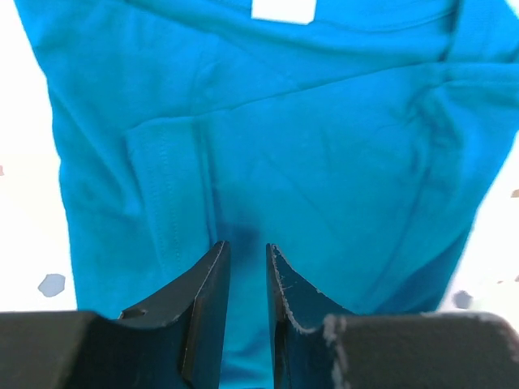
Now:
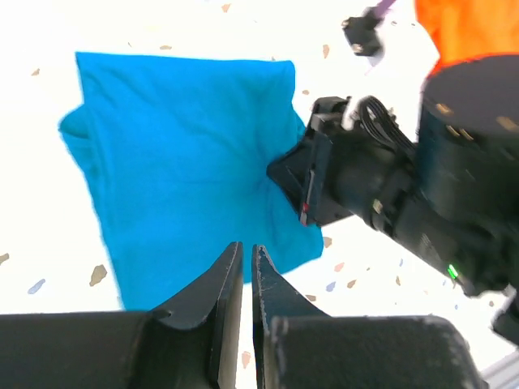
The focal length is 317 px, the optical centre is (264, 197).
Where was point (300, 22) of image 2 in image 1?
out of view
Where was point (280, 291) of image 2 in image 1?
on the gripper
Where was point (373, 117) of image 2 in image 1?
out of view
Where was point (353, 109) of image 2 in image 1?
out of view
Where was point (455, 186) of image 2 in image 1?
out of view
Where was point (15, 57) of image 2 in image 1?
out of view
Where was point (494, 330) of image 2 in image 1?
out of view
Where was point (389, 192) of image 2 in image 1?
out of view
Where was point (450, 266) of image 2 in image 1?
out of view
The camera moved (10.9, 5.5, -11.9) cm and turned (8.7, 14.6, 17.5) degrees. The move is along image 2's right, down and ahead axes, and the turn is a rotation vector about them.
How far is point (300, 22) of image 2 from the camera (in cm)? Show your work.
In image 1: out of view, so can't triangulate
Depth ~ 36.2 cm
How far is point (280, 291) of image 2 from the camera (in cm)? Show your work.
In image 1: it moves with the camera, so can't triangulate
Depth ~ 8.8 cm
